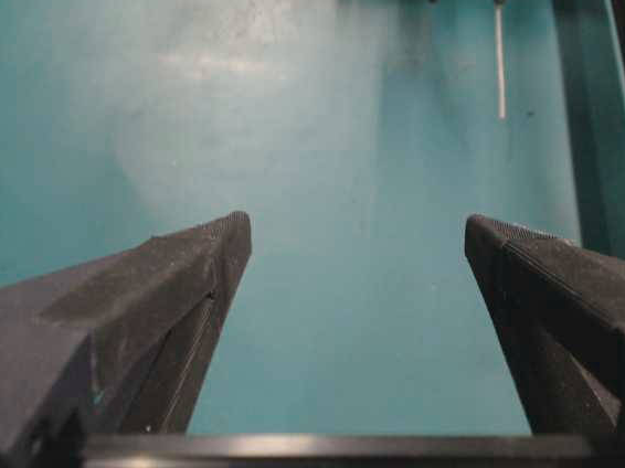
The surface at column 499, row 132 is 0.0cm above the table.
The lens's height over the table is 26.4cm.
